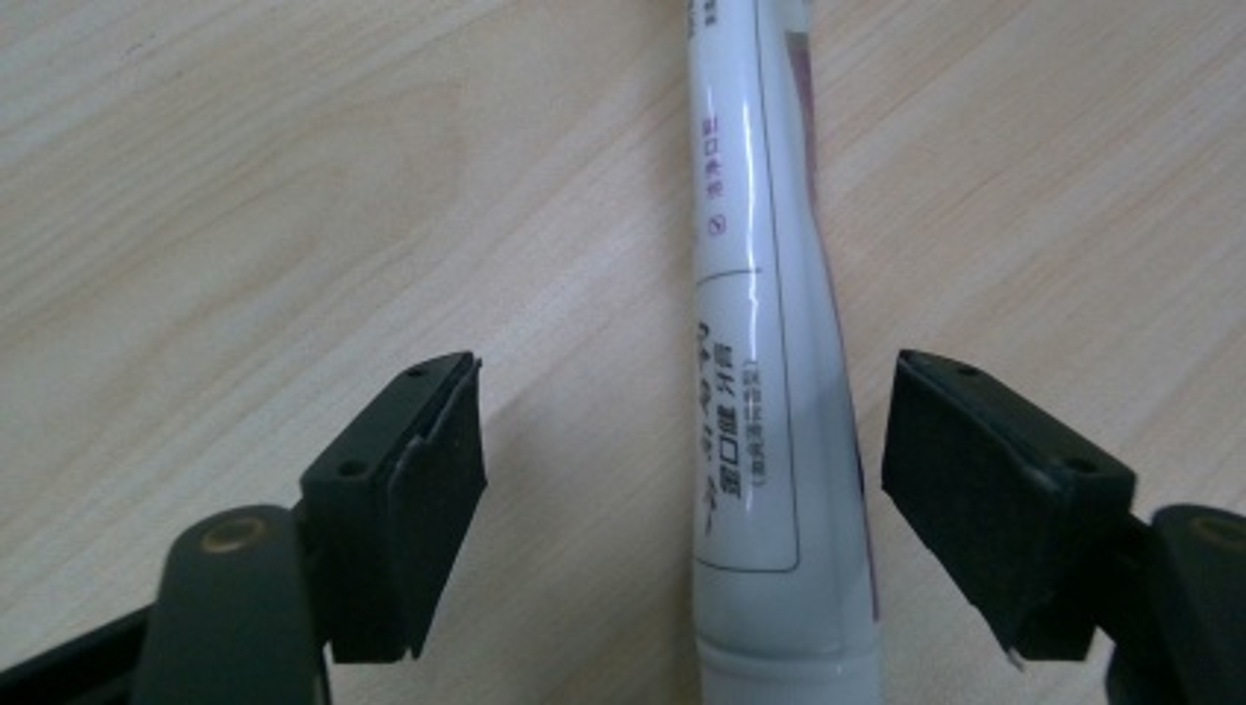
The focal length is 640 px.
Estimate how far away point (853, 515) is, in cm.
9.7
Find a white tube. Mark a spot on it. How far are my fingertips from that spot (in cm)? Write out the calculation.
Where the fingertips would meet: at (677, 395), depth ~ 11.4 cm
White tube: at (780, 547), depth ~ 9.4 cm
Forward = object depth - fingertip depth = 9.4 - 11.4 = -2.0 cm
Right of the fingertips ~ 1.3 cm
Down from the fingertips ~ 2.1 cm
Total distance = sqrt(forward**2 + right**2 + down**2) = sqrt((-2.0)**2 + 1.3**2 + 2.1**2) = 3.2 cm
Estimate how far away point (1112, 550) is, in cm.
6.6
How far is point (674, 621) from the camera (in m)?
0.121
